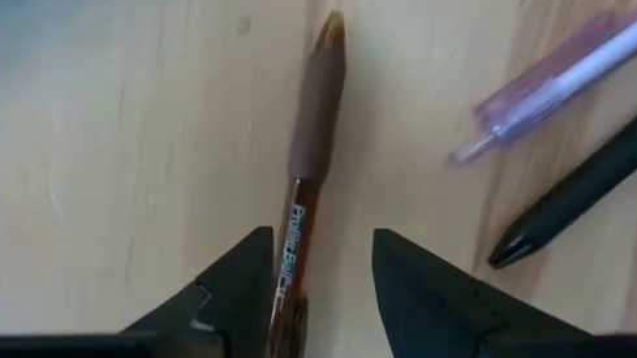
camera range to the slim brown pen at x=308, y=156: 12 cm
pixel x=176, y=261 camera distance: 13 cm
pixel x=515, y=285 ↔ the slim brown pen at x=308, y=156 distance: 7 cm
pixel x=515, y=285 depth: 13 cm
